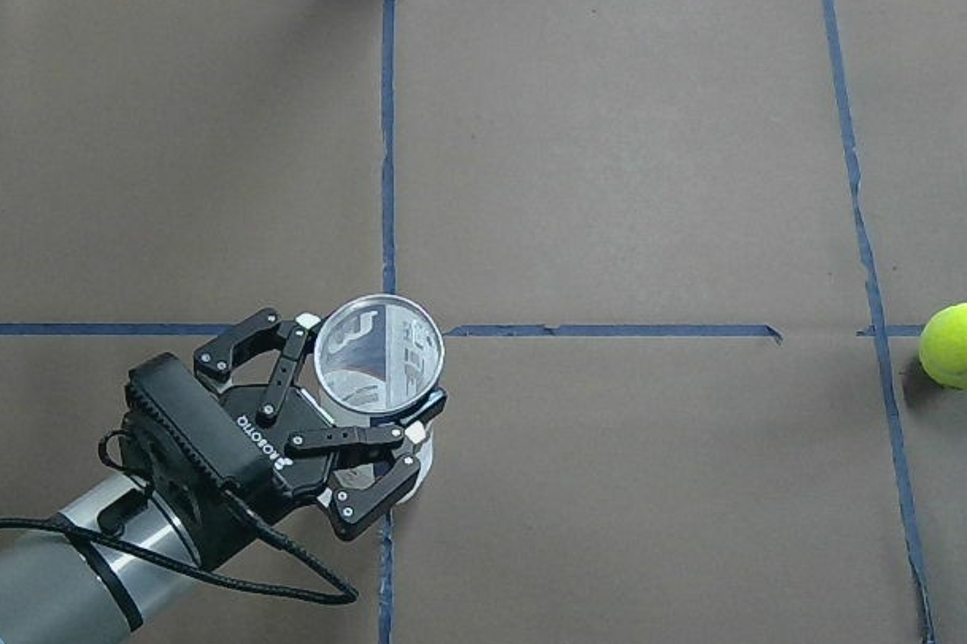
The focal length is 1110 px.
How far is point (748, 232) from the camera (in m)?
0.934
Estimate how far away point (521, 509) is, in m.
0.845
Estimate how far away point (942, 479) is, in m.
0.854
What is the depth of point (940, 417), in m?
0.872
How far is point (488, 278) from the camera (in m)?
0.913
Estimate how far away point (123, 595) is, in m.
0.565
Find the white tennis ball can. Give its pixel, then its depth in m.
(378, 352), 0.745 m
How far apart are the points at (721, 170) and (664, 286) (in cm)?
12.8
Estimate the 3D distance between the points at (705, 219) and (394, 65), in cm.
30.6
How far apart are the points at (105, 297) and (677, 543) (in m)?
0.493
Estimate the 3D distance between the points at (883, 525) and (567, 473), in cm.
24.2
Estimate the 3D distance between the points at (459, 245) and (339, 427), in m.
0.345
